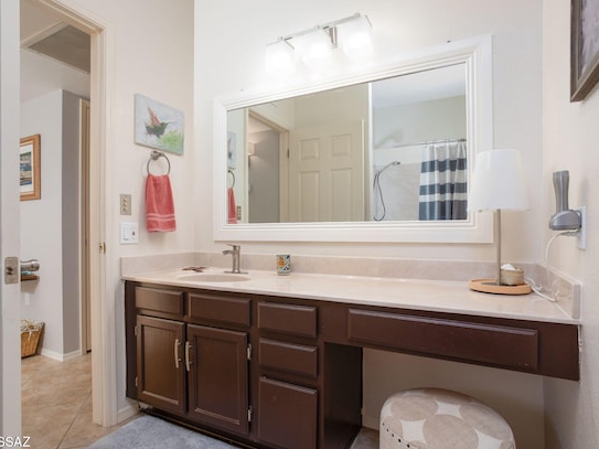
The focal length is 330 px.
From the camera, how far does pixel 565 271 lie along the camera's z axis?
1107 mm

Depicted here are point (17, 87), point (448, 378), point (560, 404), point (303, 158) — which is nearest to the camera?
point (17, 87)

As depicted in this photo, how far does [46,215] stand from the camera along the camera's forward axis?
107 inches

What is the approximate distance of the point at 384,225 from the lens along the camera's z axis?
5.68 feet

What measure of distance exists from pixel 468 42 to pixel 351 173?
80 cm

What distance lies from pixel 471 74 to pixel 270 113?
1102 mm

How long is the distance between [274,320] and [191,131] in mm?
1547

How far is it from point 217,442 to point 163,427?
1.12 feet

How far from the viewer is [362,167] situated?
1821 mm

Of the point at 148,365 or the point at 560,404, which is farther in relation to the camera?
the point at 148,365

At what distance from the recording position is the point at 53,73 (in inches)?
97.0

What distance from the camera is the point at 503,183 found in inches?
50.6

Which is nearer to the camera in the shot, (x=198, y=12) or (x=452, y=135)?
(x=452, y=135)

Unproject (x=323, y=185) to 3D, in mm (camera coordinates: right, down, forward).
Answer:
(139, -225, 1923)

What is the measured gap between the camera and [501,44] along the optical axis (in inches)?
59.5

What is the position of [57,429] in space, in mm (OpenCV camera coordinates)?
(-1284, 1090, 1677)

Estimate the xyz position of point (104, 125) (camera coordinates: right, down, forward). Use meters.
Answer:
(-1.06, -0.54, 1.74)

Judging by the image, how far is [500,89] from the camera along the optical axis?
152 centimetres

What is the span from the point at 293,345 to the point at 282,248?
0.76m

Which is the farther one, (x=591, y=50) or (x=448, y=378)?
(x=448, y=378)

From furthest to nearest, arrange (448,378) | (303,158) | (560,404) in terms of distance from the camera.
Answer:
(303,158) → (448,378) → (560,404)

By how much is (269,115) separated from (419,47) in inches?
35.6

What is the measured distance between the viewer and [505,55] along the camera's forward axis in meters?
1.50
